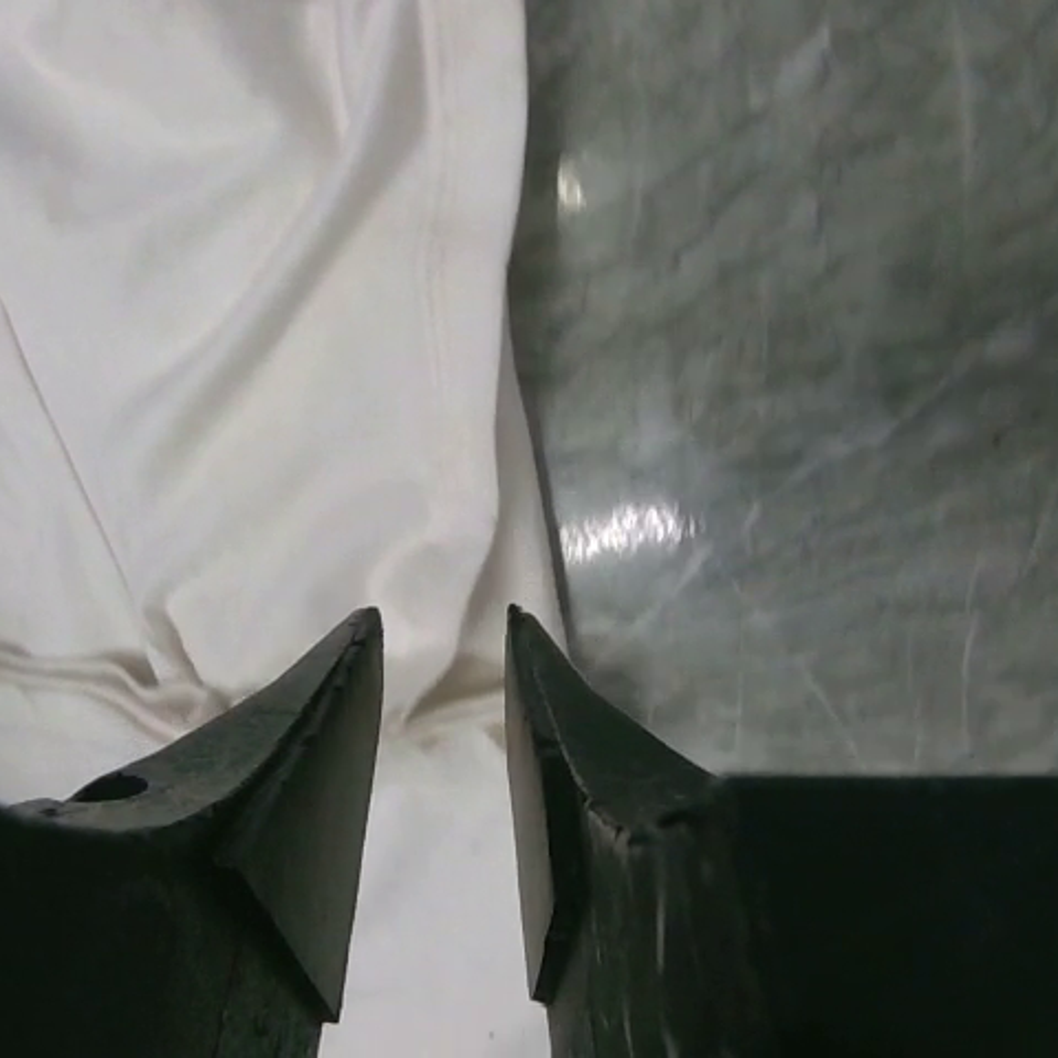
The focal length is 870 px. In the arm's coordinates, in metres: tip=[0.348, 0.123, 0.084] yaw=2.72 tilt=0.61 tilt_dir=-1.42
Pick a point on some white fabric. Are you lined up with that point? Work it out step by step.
White fabric: at (128, 281)
Spot straight below the gripper: (559, 500)
Offset right in the image ≈ -0.120 m
Offset up in the image ≈ 0.049 m
Image right, in the arm's axes = (cos(yaw), sin(yaw)) = (cos(2.72), sin(2.72)) = (-0.912, 0.409)
Image up, in the arm's axes = (-sin(yaw), cos(yaw)) = (-0.409, -0.912)
Move = offset right × image right + offset up × image up = -0.120 × (-0.912, 0.409) + 0.049 × (-0.409, -0.912) = (0.089, -0.094) m
New position = tip + move = (0.348, 0.123) + (0.089, -0.094) = (0.437, 0.029) m
Length of the move = √(0.089² + (-0.094)²) = 0.129 m
Lined up (within 0.02 m)? 0.129 ≥ 0.02, so no
